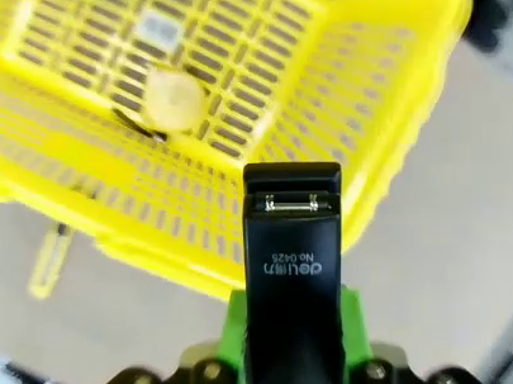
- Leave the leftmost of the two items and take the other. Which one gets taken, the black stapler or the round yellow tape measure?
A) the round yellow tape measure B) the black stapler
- B
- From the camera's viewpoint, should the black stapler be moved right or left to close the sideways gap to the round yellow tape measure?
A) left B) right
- A
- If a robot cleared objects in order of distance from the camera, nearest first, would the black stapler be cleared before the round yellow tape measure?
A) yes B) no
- A
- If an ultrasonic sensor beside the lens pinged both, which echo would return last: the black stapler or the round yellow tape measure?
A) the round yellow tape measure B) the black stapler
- A
